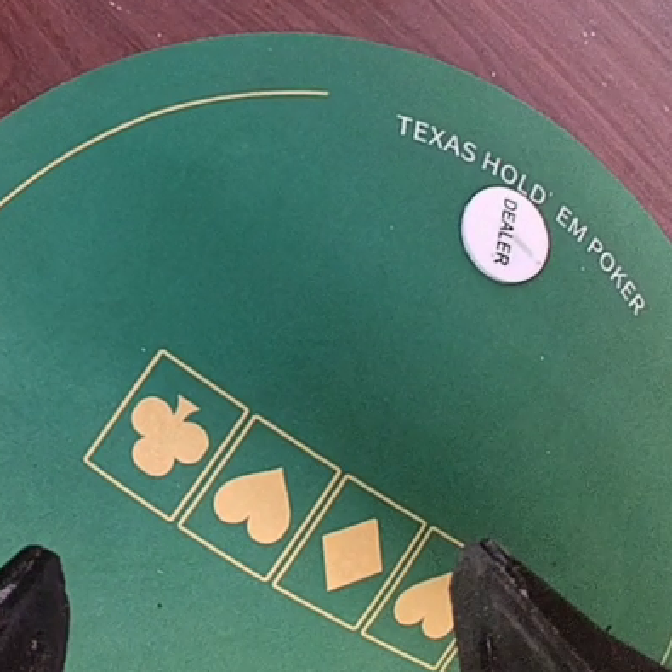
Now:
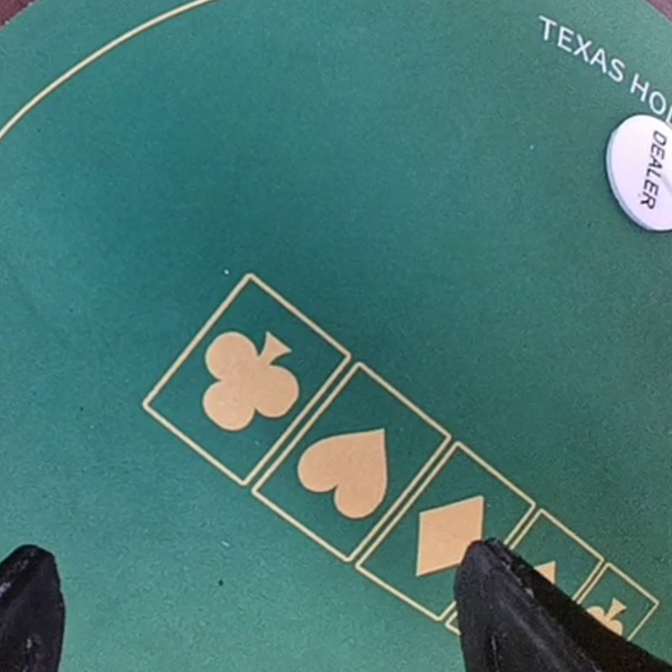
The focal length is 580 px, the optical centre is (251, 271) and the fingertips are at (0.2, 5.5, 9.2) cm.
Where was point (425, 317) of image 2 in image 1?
[308, 374]
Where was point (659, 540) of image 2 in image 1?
[553, 546]
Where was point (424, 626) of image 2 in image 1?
[342, 636]
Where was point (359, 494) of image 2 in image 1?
[268, 523]
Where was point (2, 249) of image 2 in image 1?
out of view
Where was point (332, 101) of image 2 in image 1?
[222, 205]
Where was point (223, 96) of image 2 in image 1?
[135, 208]
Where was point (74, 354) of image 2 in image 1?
[26, 422]
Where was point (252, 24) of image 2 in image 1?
[156, 147]
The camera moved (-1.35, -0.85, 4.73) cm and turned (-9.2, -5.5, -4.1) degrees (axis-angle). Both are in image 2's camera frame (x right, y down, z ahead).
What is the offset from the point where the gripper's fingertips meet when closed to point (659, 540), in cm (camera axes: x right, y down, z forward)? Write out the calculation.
In image 1: (553, 546)
Lens distortion: too large to triangulate
Estimated depth ≈ 17.8 cm
Right of the camera ≈ 16.7 cm
Down from the camera ≈ 11.0 cm
From the fingertips = (right, down, depth) - fingertips = (16.7, 11.0, 17.8) - (0.2, 5.5, 9.2) = (16.5, 5.5, 8.6) cm
If I closed now, would that point be between the fingertips? no
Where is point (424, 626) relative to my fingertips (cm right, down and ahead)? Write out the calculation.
In image 1: (342, 636)
Lens distortion: large, but it mostly cancels out here
Corrected for the turn = (342, 636) rotated by (9.2, 5.5, 4.1) degrees = (368, 529)
Shift in y = 529 - 626 = -97 px
Pixels from centre = 529 - 271 = 258 px
Depth = (focal length × move down - pixels from centre × move ahead) / shift = (580 × (-0.85) - 258 × 4.73) / (-97) = (-493 - 1220.34) / (-97) = -1713.34 / (-97) = 17.7 cm
Right of the camera ≈ 6.3 cm
Down from the camera ≈ 13.0 cm
From the fingertips = (right, down, depth) - fingertips = (6.3, 13.0, 17.7) - (0.2, 5.5, 9.2) = (6.1, 7.5, 8.5) cm
If I closed now, would that point be between the fingertips? no
